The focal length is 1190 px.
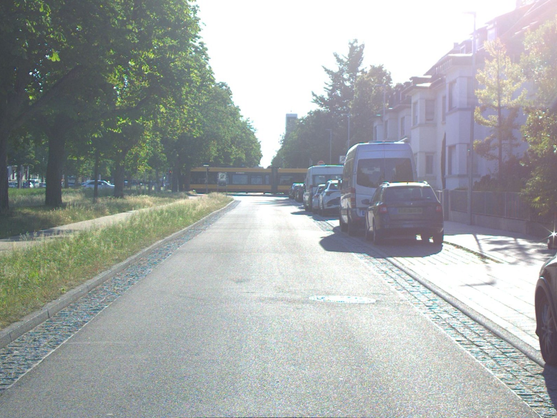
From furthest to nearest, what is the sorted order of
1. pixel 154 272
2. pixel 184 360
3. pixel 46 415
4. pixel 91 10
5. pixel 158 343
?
1. pixel 91 10
2. pixel 154 272
3. pixel 158 343
4. pixel 184 360
5. pixel 46 415

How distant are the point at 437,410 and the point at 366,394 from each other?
68cm

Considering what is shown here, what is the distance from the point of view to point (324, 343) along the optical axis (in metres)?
11.2

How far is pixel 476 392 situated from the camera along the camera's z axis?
29.5ft

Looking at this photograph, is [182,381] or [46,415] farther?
[182,381]

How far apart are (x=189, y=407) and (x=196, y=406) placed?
8cm

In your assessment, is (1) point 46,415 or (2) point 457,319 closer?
(1) point 46,415

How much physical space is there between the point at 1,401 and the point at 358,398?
2465mm

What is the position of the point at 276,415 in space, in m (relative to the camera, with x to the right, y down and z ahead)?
(-0.01, 1.33, 7.75)

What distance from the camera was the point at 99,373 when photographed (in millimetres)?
9329

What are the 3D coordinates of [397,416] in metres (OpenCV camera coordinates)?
(0.79, 1.36, 7.91)

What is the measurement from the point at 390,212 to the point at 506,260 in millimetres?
4906

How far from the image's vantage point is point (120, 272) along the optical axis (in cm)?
1919

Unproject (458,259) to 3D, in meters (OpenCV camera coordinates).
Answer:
(3.65, 1.02, 24.25)

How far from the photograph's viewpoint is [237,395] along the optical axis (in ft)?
28.0

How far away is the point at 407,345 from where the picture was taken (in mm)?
11399

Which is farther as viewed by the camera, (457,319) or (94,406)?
(457,319)

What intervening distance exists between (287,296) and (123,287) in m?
2.79

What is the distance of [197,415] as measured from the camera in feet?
25.3

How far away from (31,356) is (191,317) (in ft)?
10.2

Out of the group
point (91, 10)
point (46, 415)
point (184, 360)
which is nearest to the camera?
point (46, 415)

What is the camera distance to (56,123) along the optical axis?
47.3 metres

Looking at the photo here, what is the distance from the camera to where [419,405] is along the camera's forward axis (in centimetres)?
828
